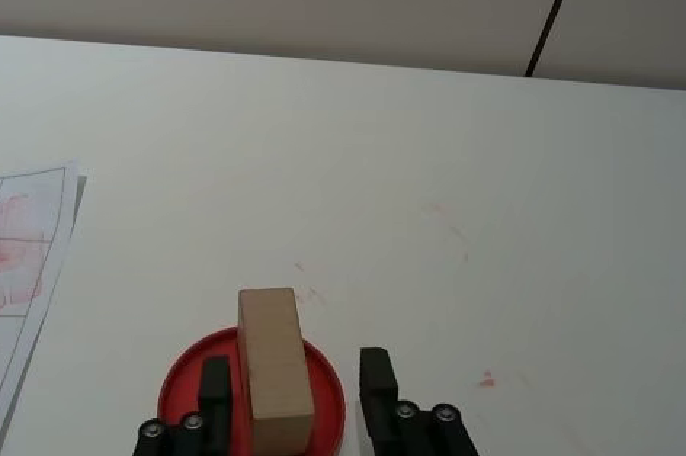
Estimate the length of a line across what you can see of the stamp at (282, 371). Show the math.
Real size ≈ 1.7 cm
Endpoints: (248, 376), (307, 369)
Apparent size = sqrt((307 - 248)^2 + (376 - 369)^2) = 59 px
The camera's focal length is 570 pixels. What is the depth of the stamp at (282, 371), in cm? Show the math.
Distance from the camera = focal length * real size / apparent size = 570 * 1.7 / 59 = 16.4 cm
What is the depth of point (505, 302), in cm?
23.9
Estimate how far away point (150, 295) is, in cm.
23.0
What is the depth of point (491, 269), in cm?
24.9
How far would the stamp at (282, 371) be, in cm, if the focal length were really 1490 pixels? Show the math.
Distance from the camera = focal length * real size / apparent size = 1490 * 1.7 / 59 = 42.9 cm
